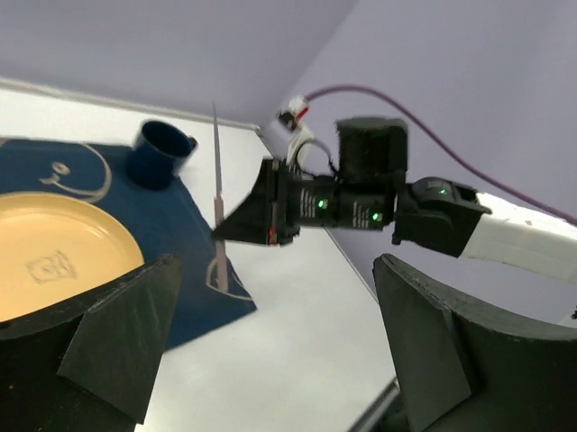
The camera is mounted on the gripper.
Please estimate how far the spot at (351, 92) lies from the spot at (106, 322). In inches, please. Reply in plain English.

34.4in or so.

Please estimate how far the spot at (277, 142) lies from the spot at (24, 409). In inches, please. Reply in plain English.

38.9in or so.

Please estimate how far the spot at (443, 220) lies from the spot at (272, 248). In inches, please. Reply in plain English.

15.8in or so.

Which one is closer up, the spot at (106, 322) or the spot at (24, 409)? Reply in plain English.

That's the spot at (24, 409).

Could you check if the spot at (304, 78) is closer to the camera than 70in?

Yes

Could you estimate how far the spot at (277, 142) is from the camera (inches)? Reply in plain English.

I'd estimate 40.1in.

